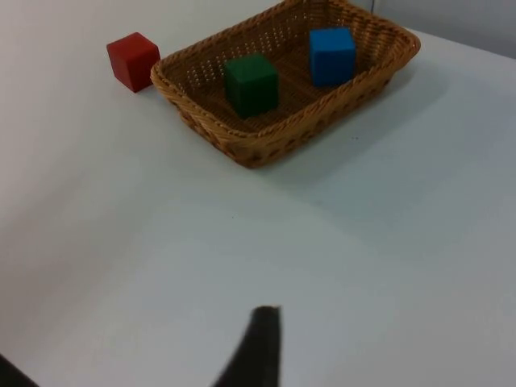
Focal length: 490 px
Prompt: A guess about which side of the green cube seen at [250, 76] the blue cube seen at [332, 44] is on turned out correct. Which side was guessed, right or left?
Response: Right.

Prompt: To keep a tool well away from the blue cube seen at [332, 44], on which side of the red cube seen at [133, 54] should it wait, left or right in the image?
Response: Left.

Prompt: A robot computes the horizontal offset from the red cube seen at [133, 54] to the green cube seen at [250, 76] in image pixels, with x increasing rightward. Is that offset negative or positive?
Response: Positive.

